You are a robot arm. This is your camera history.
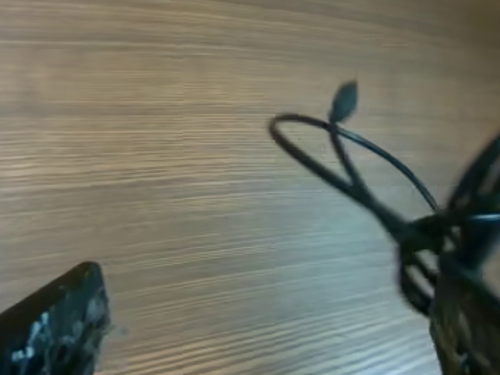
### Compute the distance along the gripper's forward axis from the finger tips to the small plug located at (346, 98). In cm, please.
35.8 centimeters

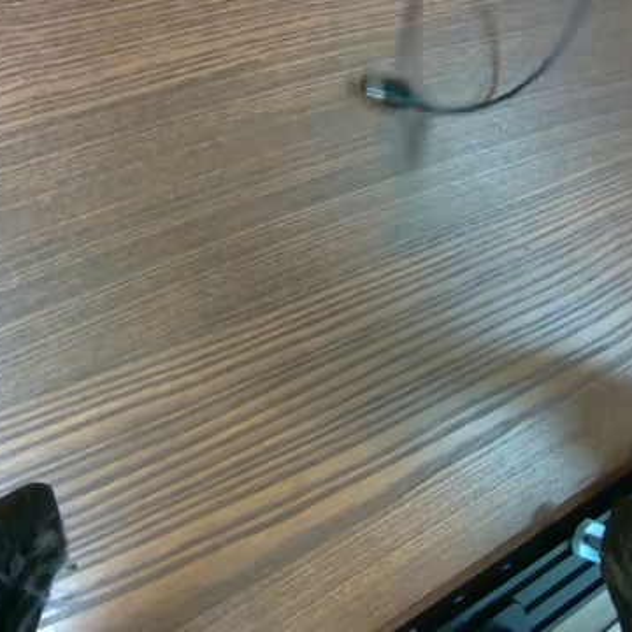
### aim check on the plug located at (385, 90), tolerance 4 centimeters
no

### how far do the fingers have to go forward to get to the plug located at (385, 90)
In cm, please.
27.9 centimeters

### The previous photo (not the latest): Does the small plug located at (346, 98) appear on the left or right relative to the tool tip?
right

